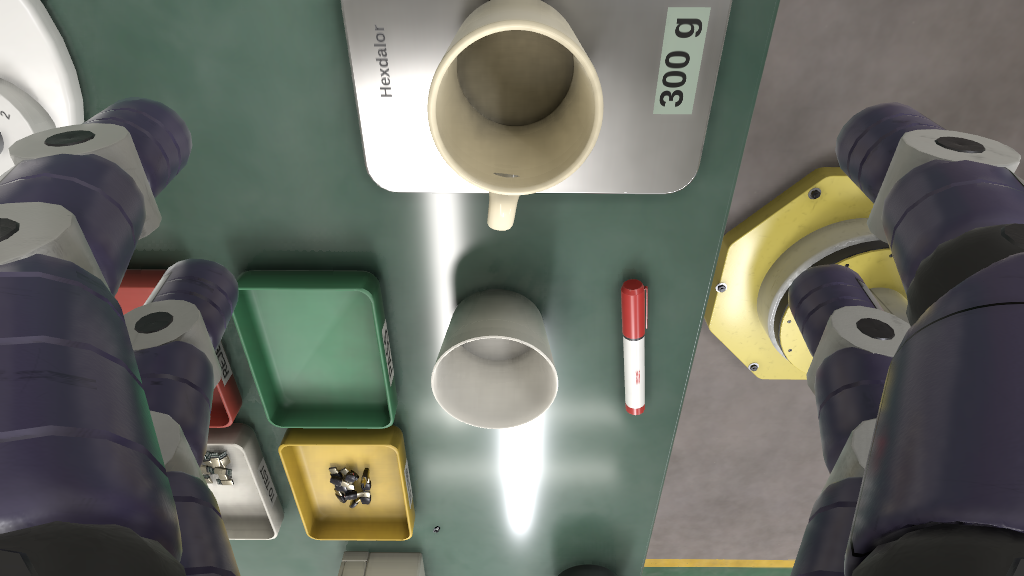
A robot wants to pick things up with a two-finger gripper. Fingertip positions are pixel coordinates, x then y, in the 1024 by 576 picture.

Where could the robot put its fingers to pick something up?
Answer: [[609, 348], [654, 345]]

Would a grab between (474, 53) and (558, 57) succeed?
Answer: No

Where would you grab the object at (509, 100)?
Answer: [[439, 50], [593, 60]]

